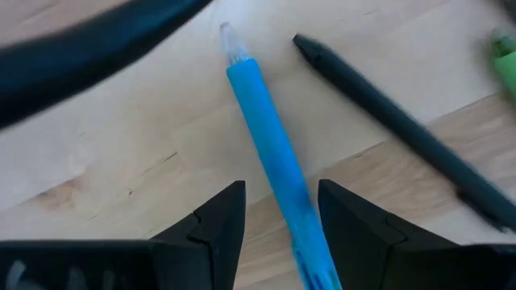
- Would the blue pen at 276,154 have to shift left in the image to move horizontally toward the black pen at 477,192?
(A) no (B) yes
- A
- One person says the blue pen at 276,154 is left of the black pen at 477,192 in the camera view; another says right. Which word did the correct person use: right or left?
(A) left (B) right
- A
